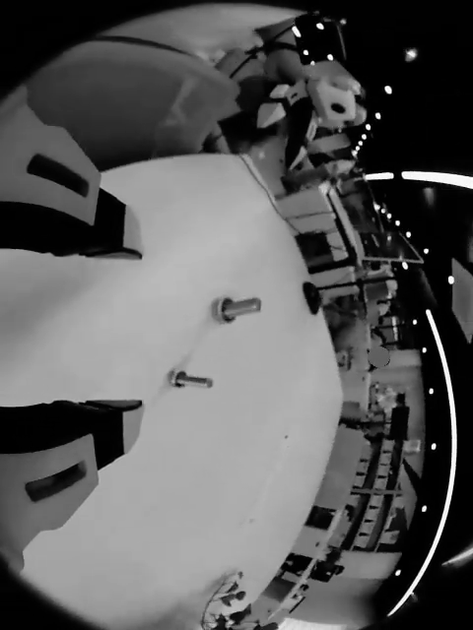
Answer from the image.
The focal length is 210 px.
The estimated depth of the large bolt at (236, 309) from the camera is 27.1 centimetres.
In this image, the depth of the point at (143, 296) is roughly 20.7 centimetres.
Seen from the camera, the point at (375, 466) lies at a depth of 320.6 centimetres.
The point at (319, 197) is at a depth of 174.9 centimetres.
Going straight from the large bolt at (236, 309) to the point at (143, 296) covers 11.8 centimetres.
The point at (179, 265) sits 25.0 centimetres from the camera.
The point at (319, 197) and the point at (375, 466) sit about 558.7 centimetres from each other.
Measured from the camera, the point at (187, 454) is 22.1 centimetres away.
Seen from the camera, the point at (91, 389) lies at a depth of 15.1 centimetres.
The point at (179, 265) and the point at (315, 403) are 58.7 centimetres apart.
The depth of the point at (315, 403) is 60.0 centimetres.
